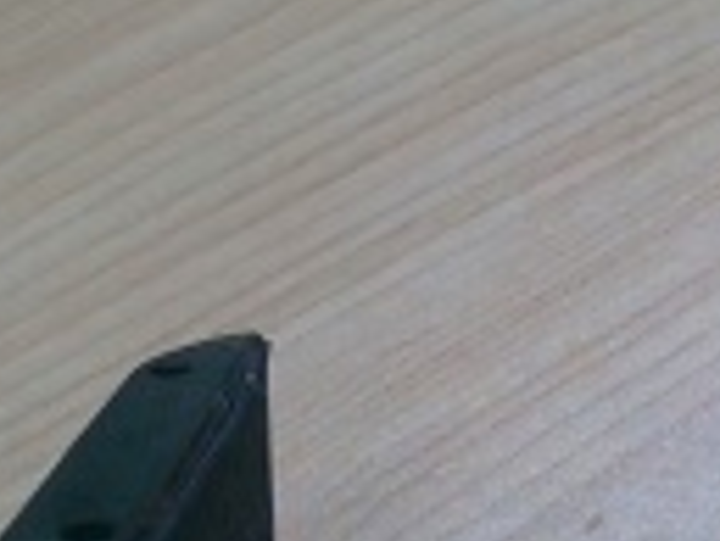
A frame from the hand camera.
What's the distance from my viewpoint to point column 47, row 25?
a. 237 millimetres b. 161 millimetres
a.
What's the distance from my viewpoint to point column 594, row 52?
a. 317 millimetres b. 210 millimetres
b.
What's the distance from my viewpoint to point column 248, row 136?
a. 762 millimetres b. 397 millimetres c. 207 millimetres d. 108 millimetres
c.
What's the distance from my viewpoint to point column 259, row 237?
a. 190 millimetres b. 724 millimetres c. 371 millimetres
a.
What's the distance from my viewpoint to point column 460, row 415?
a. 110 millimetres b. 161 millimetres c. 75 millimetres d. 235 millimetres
b.
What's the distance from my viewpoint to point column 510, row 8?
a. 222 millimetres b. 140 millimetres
a.
